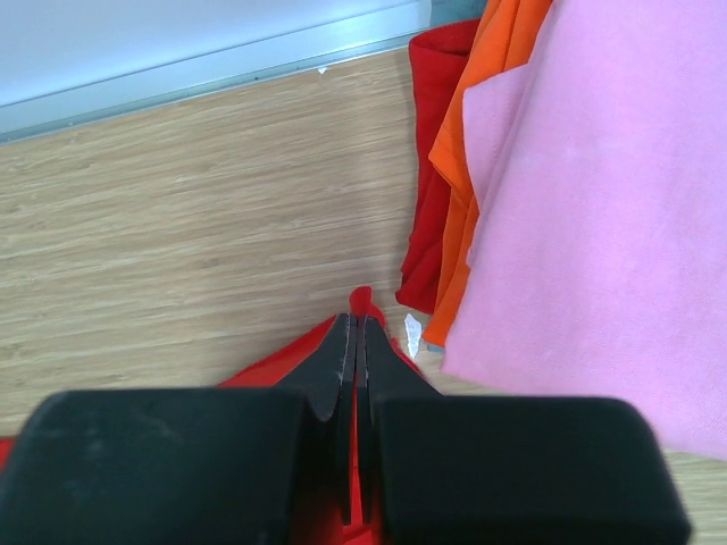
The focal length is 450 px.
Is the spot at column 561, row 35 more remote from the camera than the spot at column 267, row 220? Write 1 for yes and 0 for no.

0

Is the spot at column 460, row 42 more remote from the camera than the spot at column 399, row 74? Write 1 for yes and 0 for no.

0

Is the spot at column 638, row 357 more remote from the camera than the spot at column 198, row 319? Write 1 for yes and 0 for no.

0

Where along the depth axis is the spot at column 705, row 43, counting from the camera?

16 centimeters

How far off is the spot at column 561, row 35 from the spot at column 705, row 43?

5 centimeters

